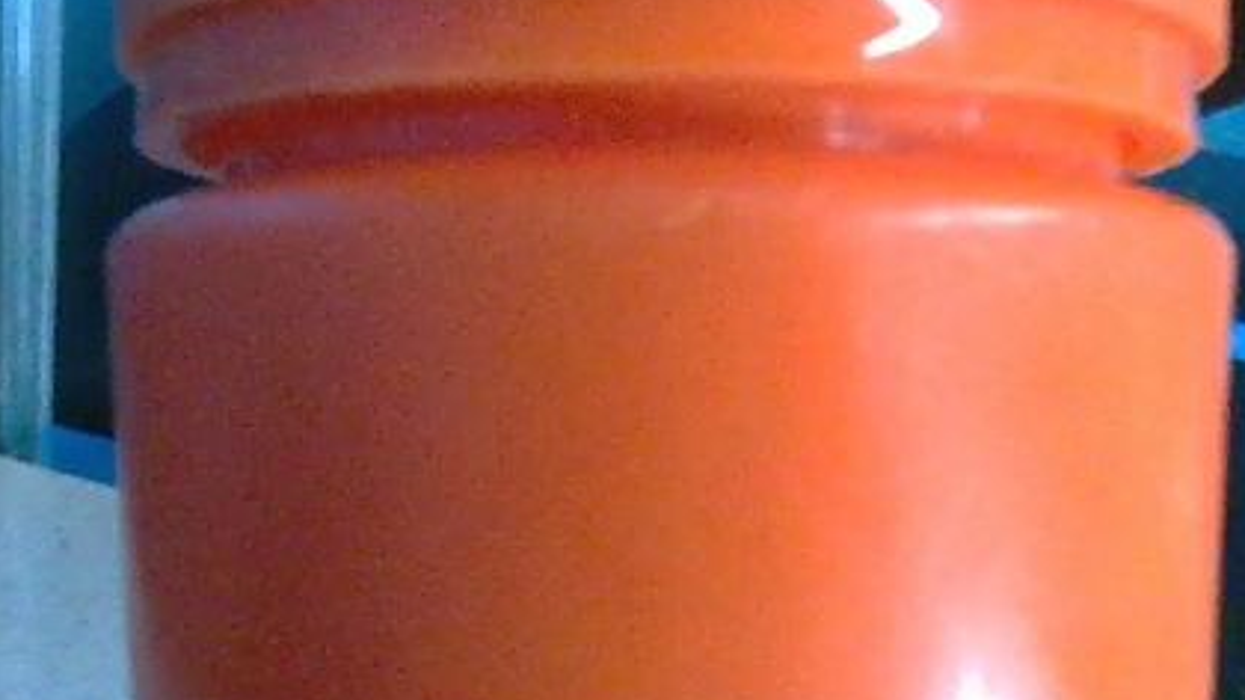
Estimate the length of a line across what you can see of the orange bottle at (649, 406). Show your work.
Physical span ≈ 5.3 cm
Edges: (123, 406), (1222, 406)
Span in the image = 1222 - 123 = 1099 px
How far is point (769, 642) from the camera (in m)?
0.047
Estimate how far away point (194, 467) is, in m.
0.051
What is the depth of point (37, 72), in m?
0.616
